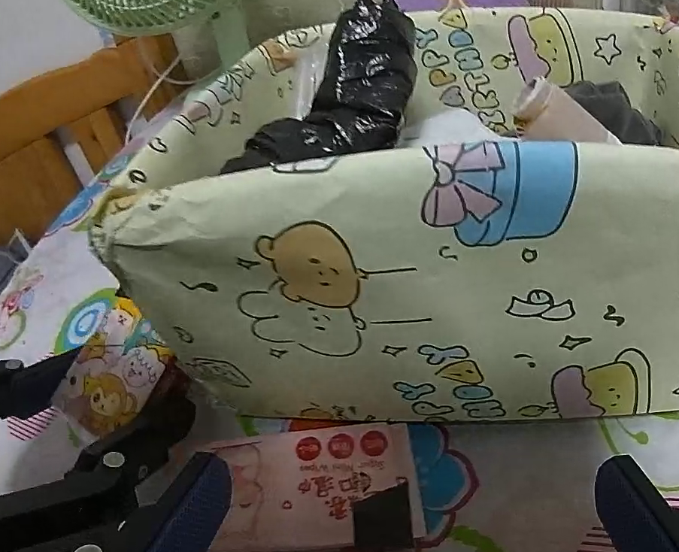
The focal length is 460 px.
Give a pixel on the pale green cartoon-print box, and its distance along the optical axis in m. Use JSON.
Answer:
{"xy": [477, 281], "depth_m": 0.093}

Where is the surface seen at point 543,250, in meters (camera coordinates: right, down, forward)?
(0.039, -0.006, 0.084)

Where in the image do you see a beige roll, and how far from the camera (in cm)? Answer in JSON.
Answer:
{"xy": [556, 112], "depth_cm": 12.9}

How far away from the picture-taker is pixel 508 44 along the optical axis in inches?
7.24

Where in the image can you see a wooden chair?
(33, 138)

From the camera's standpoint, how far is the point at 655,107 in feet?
0.56

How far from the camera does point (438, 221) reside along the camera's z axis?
0.08 m

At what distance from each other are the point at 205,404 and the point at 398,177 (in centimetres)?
13.6

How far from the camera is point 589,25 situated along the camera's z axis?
0.548 ft

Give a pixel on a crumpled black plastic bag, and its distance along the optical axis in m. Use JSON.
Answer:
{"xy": [356, 93], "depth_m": 0.139}

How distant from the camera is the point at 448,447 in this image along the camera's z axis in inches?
5.46

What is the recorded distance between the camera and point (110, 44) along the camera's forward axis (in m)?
0.56

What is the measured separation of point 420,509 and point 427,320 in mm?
62

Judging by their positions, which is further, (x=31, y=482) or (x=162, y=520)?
(x=31, y=482)

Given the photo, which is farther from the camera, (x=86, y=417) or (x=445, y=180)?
(x=86, y=417)

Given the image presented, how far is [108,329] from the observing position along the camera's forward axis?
17.0 cm

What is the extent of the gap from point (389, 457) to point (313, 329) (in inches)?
2.10

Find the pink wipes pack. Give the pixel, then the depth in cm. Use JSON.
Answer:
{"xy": [319, 484], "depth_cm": 13.2}

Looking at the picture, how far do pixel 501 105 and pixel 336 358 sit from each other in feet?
0.50

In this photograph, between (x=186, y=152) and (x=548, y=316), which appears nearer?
(x=548, y=316)

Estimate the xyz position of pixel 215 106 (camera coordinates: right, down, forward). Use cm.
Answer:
(-4.7, -6.3, 16.0)

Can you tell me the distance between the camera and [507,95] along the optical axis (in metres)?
0.20
